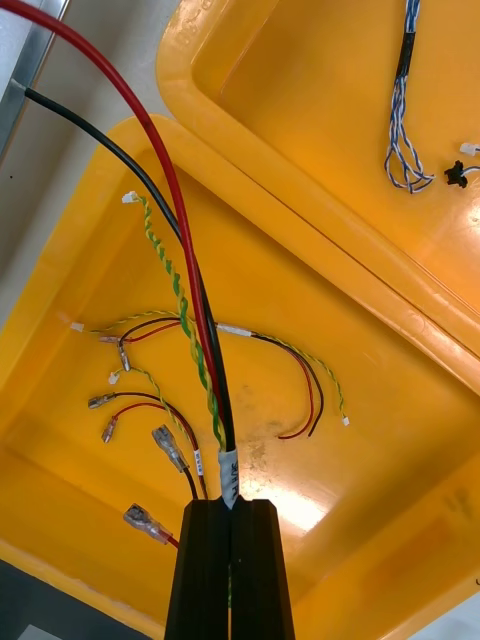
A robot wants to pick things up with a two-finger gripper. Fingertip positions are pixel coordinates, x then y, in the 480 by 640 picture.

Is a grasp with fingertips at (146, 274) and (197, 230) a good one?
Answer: Yes

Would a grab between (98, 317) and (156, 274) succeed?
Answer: No

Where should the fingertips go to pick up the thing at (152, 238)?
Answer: [[152, 272], [193, 235]]

